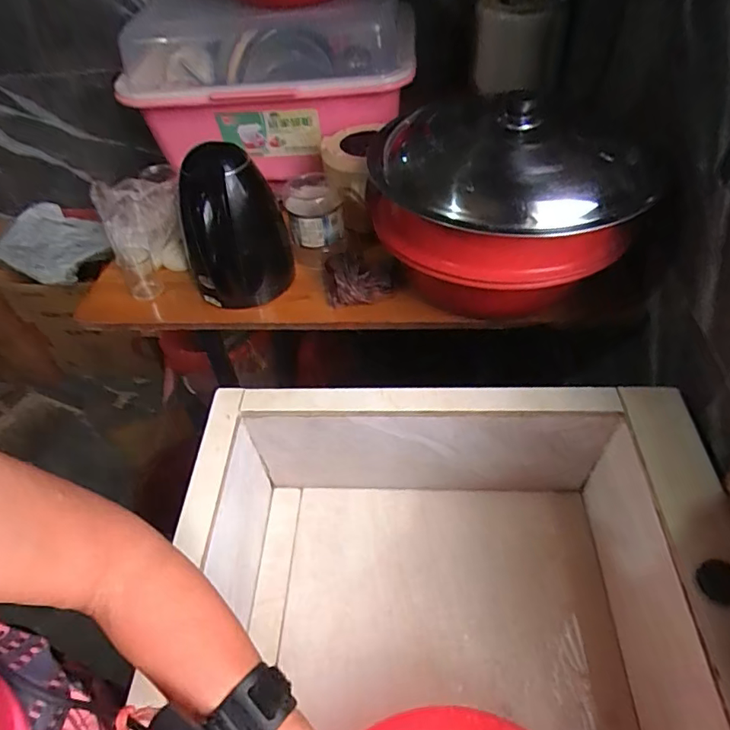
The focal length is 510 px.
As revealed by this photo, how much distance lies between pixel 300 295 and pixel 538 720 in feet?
1.983

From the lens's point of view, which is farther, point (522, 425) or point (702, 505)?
point (522, 425)

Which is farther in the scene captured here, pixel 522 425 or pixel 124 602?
pixel 522 425

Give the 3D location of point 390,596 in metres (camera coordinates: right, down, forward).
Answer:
(0.031, 0.289, 0.640)

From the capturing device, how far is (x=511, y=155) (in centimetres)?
57.6

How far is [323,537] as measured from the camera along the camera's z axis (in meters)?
0.685

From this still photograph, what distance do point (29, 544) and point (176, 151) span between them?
31.55 inches

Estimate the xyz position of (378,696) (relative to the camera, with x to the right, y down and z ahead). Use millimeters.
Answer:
(16, 382, 590)

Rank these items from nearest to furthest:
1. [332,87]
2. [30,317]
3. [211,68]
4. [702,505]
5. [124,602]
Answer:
[124,602], [702,505], [332,87], [211,68], [30,317]

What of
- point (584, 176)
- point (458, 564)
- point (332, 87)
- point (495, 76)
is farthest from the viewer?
point (495, 76)

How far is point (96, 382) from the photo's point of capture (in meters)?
1.530

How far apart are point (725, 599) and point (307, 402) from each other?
1.474 ft

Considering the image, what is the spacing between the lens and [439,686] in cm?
58.1

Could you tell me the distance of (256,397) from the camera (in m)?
0.622

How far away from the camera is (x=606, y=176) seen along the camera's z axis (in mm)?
570

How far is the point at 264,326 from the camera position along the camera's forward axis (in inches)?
29.29

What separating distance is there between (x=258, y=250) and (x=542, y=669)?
648mm

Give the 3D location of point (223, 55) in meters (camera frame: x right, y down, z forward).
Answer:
(-0.220, -0.480, 0.792)

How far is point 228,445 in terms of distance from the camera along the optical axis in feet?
1.940

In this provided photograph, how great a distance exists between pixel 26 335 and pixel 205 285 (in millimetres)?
1003

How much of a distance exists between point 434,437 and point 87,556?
0.417 meters

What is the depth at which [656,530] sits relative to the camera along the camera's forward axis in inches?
20.77

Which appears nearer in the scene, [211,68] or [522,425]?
[522,425]
